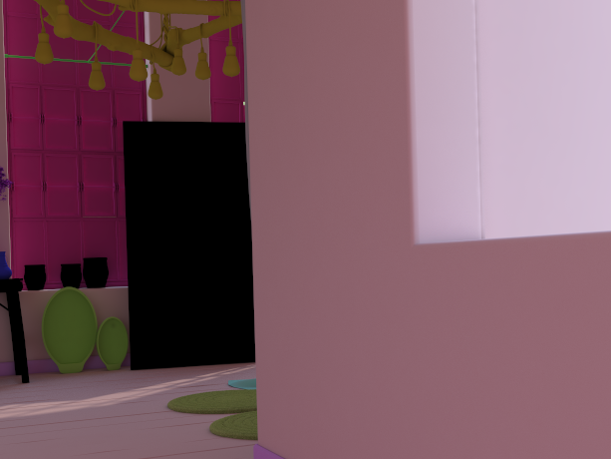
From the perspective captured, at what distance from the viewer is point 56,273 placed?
8.09m

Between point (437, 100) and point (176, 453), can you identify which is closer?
point (437, 100)

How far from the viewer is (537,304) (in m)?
1.96

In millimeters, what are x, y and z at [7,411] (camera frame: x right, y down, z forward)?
(-1867, 1148, 5702)

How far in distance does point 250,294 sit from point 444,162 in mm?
5618

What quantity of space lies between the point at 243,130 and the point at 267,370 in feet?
16.3

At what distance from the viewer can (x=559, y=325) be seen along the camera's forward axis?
1.89m

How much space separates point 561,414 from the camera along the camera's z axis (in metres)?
1.89

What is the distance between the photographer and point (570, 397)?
1.86 meters

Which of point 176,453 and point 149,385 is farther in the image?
point 149,385

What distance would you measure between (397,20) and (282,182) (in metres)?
1.04

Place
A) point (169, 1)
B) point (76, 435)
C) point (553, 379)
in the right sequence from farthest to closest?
point (169, 1)
point (76, 435)
point (553, 379)

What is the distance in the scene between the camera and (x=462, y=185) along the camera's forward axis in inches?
101

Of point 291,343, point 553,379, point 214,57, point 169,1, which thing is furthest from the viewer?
point 214,57

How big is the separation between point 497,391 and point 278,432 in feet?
5.23

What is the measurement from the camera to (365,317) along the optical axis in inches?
110

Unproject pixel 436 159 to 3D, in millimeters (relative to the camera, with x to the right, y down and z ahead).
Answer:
(377, -203, 2542)

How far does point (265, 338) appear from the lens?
3.66 metres

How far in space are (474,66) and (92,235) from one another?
20.1 ft

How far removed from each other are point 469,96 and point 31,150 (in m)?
6.18

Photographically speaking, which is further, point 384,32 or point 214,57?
point 214,57

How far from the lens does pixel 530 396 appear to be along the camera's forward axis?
1990 millimetres

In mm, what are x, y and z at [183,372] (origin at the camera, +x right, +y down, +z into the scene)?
(-999, 1184, 7374)
